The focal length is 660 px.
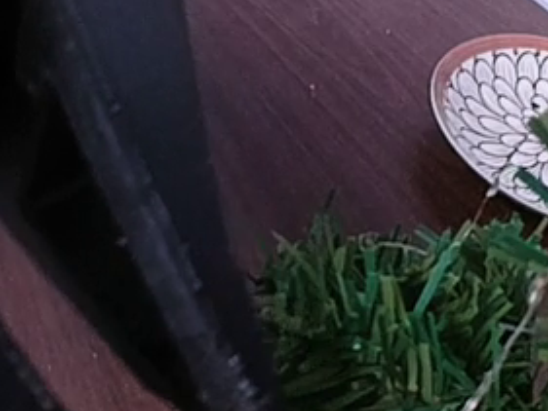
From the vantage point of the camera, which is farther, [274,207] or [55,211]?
[274,207]

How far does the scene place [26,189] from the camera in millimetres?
106

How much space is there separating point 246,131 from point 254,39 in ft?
0.384

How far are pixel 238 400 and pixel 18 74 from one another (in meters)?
0.055

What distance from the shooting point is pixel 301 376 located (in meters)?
0.118

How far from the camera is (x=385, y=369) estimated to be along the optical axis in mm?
116

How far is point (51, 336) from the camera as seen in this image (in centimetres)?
36.0

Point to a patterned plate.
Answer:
[539, 98]

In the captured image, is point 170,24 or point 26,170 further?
point 26,170

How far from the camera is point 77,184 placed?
11.3 centimetres

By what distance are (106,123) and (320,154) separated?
0.392 meters

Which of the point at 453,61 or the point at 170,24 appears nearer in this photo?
the point at 170,24

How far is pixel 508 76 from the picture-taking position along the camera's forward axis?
50.5 centimetres

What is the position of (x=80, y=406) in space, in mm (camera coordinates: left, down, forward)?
(103, 107, 332)

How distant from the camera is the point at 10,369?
2.46 inches

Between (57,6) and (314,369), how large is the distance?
77 millimetres

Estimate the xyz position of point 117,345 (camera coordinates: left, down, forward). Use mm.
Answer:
(26, 23, 107)

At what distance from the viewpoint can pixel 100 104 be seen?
74mm
